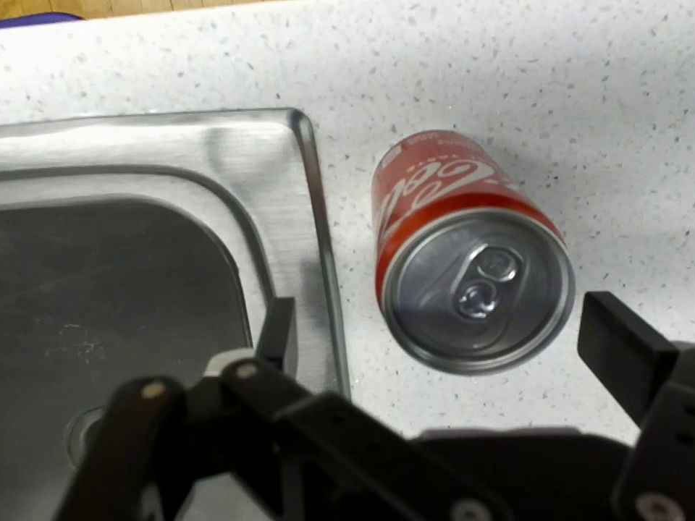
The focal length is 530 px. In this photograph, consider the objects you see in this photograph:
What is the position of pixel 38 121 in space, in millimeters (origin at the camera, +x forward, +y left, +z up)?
(236, 140, 63)

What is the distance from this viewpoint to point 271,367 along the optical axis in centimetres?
11.7

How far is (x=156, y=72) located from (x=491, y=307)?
172mm

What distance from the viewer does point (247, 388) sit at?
0.108 m

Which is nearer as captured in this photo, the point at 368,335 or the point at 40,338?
the point at 368,335

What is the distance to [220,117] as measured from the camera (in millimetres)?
231

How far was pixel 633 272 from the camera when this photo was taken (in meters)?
0.261

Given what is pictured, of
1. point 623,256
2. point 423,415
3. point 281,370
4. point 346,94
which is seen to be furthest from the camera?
point 423,415

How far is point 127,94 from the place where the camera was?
0.754 ft

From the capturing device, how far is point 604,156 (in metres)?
0.237

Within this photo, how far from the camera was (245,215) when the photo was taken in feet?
0.822

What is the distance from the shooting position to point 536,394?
0.294 metres

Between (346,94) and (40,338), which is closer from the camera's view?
(346,94)

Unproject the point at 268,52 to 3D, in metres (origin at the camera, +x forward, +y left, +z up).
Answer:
(0.221, 0.033, 0.088)

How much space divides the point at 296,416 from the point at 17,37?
221 mm

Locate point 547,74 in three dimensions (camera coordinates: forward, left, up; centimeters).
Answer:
(22.2, -8.4, 7.8)

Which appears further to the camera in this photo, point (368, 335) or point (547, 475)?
point (368, 335)

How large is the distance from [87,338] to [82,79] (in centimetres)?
27.8

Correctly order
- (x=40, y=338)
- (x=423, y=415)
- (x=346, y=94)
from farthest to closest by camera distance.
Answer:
(x=40, y=338)
(x=423, y=415)
(x=346, y=94)

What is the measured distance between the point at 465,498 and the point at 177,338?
1.311 feet

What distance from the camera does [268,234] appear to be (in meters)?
0.254

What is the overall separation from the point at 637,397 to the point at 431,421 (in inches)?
7.25
